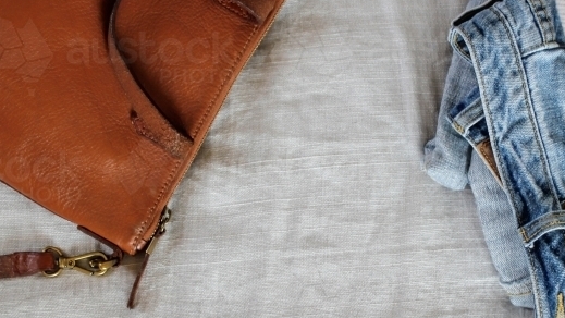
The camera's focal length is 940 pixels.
Tell me the distance between the zipper pull tab at pixel (148, 253) and the stitched seam on bag at pixel (230, 71).
Approximately 134 millimeters.
Estimate the true distance between the spot at (398, 218) and the spot at (76, 256).
Approximately 222 millimeters.
Is the separation between the zipper pull tab at pixel (148, 253) and the camera under 1000 millimeters?
Yes.
I'd like the distance from the camera to the spot at (129, 203).
Approximately 609 millimeters.
Report the depth value at the stitched seam on bag at pixel (230, 71).
Approximately 618 millimeters.
Please give distance of the spot at (129, 203) from the spot at (25, 93).
Approximately 93 millimeters.
